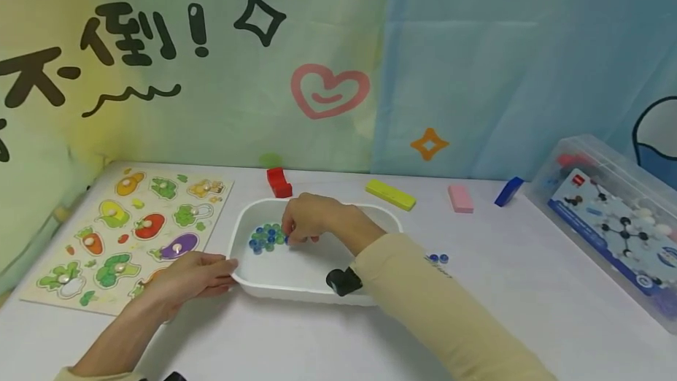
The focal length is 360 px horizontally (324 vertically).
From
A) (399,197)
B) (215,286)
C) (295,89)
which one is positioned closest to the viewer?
(215,286)

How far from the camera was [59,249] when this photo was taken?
519 mm

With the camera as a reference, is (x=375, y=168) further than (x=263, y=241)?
Yes

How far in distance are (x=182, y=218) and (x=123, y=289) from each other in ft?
0.477

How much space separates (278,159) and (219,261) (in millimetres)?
285

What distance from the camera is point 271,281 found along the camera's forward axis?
51.9cm

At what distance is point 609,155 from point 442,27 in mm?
326

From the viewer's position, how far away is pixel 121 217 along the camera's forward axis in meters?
0.569

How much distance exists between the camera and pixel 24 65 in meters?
0.411

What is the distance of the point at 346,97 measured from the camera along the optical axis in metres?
0.565

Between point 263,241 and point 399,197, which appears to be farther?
point 399,197

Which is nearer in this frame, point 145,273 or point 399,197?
point 145,273

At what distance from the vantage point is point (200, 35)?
467mm

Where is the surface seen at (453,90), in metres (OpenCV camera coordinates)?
(0.171, -0.168, 0.548)

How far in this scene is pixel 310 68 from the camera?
0.519m

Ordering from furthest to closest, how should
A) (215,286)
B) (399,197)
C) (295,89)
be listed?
(399,197) → (295,89) → (215,286)

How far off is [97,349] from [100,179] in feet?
1.353

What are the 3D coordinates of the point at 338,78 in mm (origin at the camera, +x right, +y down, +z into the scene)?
(0, -188, 533)

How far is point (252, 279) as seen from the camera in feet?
1.704

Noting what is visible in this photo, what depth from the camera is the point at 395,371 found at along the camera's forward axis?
0.462 m

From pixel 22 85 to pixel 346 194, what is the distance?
0.509 meters

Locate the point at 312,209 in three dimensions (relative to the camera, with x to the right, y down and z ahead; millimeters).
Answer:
(-35, 27, 476)

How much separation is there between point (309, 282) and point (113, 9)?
1.648 ft
